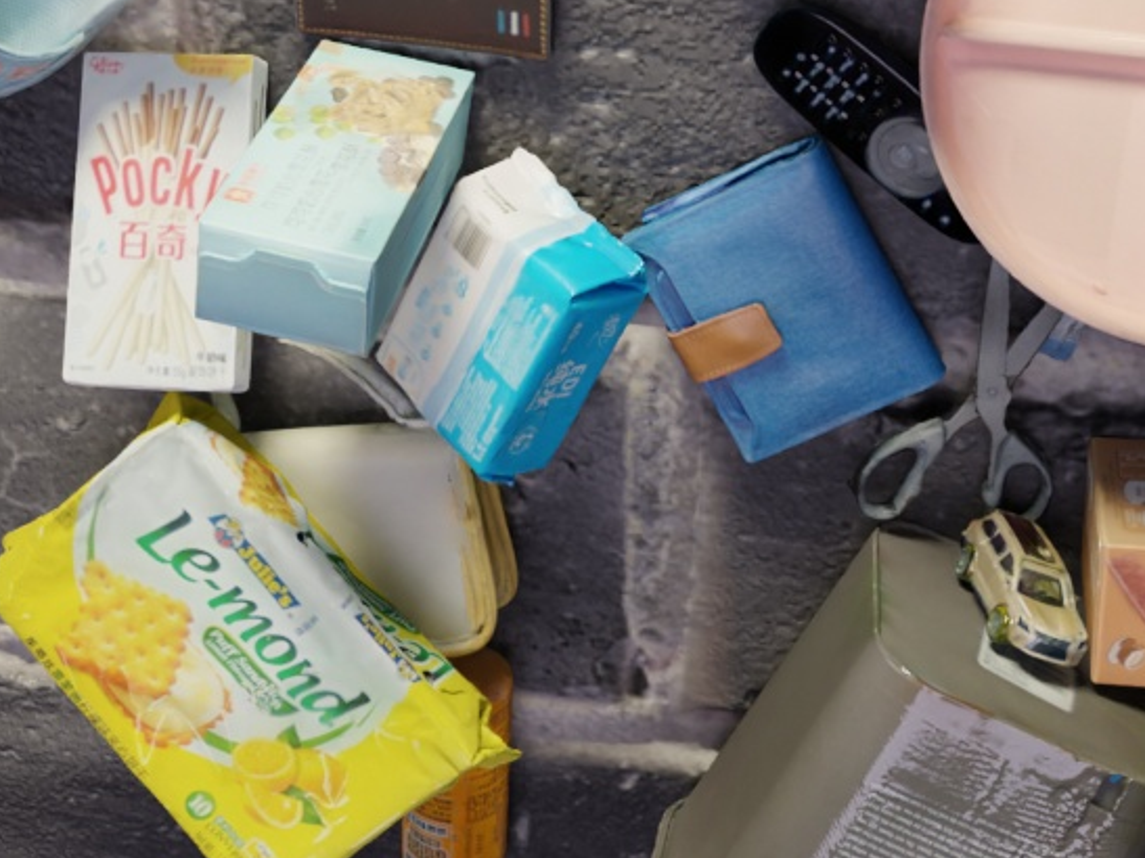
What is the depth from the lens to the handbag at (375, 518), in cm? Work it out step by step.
Edges: (266, 430), (484, 648)
True size across the view ≈ 15.6 cm
Size in pixels = √((484 - 266)² + (648 - 430)²) = 308 px
Focal length ≈ 1920 px
Distance = focal length × true size / size in pixels = 1920 × 15.6 / 308 = 97.2 cm
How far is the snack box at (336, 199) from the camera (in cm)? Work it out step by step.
Edges: (396, 55), (260, 335)
True size across the view ≈ 13.4 cm
Size in pixels = √((396 - 260)² + (335 - 55)²) = 311 px
Distance = focal length × true size / size in pixels = 1920 × 13.4 / 311 = 82.7 cm
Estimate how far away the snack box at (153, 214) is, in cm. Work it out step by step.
Edges: (174, 53), (155, 390)
True size across the view ≈ 15.7 cm
Size in pixels = √((174 - 155)² + (390 - 53)²) = 338 px
Distance = focal length × true size / size in pixels = 1920 × 15.7 / 338 = 89.2 cm
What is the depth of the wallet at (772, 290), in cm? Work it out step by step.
Edges: (722, 174), (846, 425)
True size across the view ≈ 12.9 cm
Size in pixels = √((846 - 722)² + (425 - 174)²) = 280 px
Distance = focal length × true size / size in pixels = 1920 × 12.9 / 280 = 88.5 cm
